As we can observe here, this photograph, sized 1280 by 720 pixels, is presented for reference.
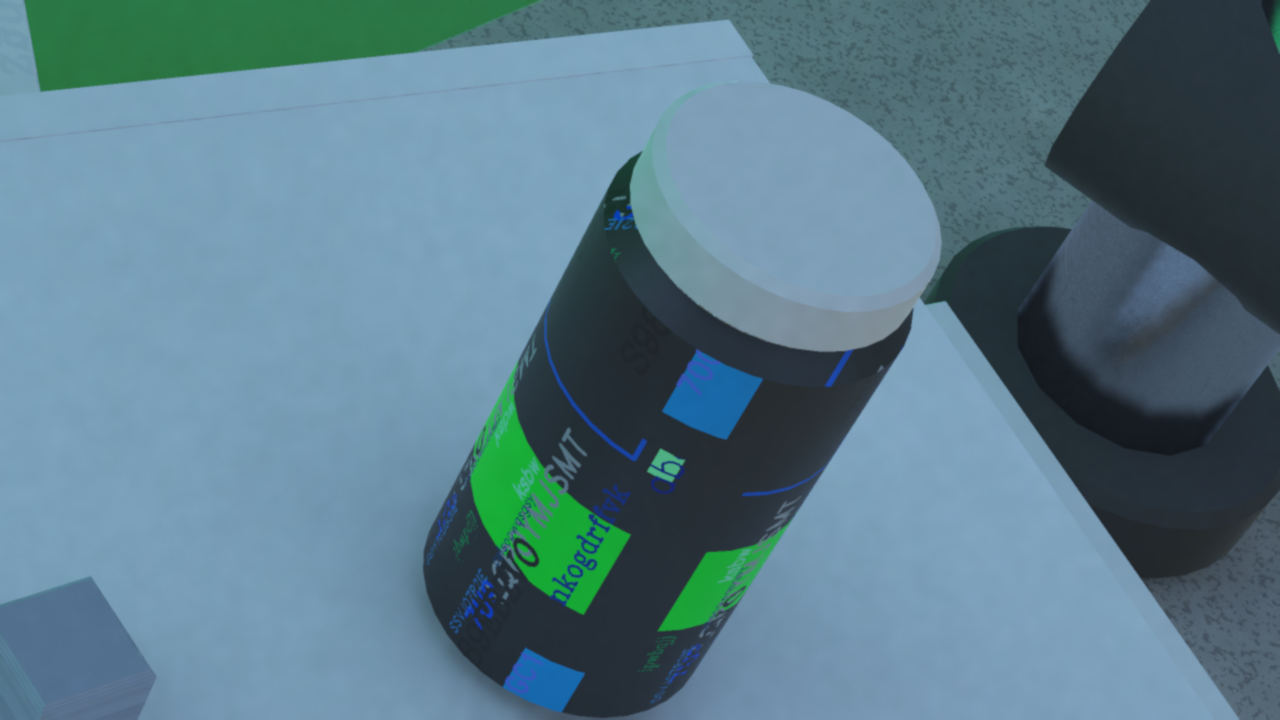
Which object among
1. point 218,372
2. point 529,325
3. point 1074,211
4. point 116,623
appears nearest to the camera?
point 116,623

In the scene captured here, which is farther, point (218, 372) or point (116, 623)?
point (218, 372)

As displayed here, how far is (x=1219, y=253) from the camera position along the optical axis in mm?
993

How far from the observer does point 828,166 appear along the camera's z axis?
593mm

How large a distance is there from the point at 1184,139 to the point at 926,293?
0.177 meters

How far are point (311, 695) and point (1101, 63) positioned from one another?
2.335 ft

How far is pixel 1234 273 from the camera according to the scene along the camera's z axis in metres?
0.994

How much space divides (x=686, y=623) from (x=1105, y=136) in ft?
1.314

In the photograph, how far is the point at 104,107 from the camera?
724 millimetres

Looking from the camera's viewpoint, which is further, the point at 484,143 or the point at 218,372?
the point at 484,143

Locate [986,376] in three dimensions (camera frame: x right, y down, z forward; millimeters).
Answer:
(105, 5, 961)

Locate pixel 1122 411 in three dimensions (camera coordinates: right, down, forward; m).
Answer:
(0.161, 0.017, 1.054)

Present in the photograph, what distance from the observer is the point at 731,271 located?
1.857ft

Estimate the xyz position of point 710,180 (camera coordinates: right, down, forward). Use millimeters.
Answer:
(13, -33, 577)

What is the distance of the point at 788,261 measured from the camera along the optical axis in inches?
22.44

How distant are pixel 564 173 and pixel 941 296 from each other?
338mm

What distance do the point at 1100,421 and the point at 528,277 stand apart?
368 mm

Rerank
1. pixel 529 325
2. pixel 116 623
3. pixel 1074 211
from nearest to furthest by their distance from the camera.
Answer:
pixel 116 623 < pixel 529 325 < pixel 1074 211

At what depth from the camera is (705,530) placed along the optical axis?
608 mm

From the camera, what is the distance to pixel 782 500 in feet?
2.002

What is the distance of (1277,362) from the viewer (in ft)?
3.888

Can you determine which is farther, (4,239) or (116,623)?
(4,239)

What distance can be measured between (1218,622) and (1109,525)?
0.060m
